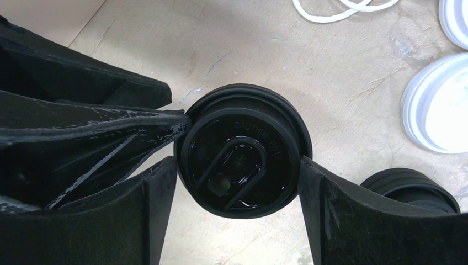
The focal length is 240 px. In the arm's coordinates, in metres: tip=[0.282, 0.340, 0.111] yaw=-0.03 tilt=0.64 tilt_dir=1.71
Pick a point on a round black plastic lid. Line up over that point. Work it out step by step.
Round black plastic lid: at (243, 146)
Spot straight below the gripper: (235, 160)
Offset right in the picture ≈ 0.005 m
Offset up in the picture ≈ 0.013 m
Picture right, in the arm's axes = (cos(yaw), sin(yaw)) = (cos(-0.03), sin(-0.03)) = (1.000, -0.030)
Picture up, in the arm's axes = (-sin(yaw), cos(yaw)) = (0.030, 1.000)
Move = offset right · picture right + offset up · picture up = 0.005 · (1.000, -0.030) + 0.013 · (0.030, 1.000) = (0.005, 0.013) m
Goal = tip + move = (0.282, 0.340) + (0.005, 0.013) = (0.287, 0.353) m
Distance to move = √(0.005² + 0.013²) = 0.014 m
Already lined up (within 0.02 m)? 0.014 < 0.02, so yes
